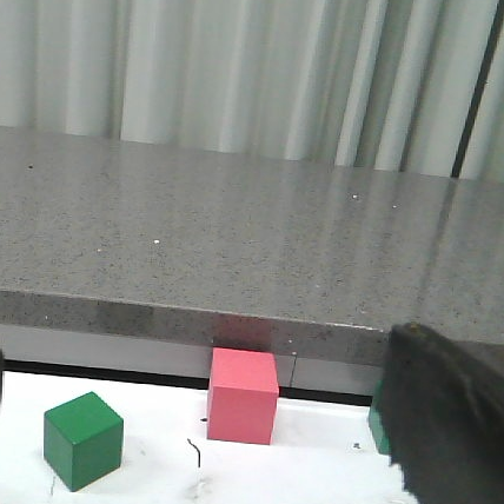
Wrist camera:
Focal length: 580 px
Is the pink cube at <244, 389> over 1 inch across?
Yep.
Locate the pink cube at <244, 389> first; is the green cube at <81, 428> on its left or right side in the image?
left
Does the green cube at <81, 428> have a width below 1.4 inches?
Nope.
